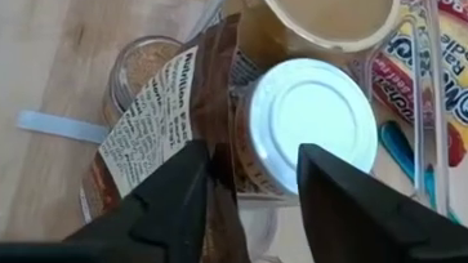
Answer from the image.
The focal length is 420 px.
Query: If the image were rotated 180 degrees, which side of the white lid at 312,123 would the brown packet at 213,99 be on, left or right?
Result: Right.
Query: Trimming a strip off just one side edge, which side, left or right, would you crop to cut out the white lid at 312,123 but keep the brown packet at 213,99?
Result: Right.
